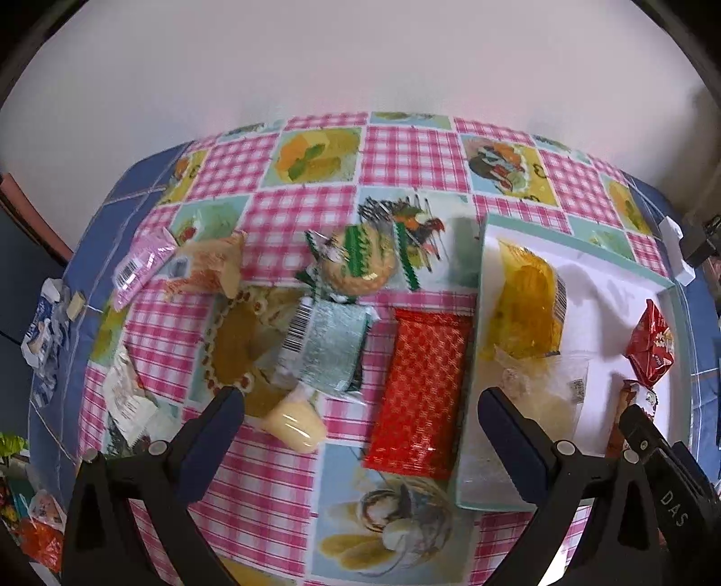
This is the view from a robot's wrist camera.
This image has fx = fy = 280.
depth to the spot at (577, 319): 20 cm.
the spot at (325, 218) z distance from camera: 27 cm.
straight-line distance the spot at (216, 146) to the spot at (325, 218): 28 cm.
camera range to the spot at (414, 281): 18 cm.
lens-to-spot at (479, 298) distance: 19 cm.
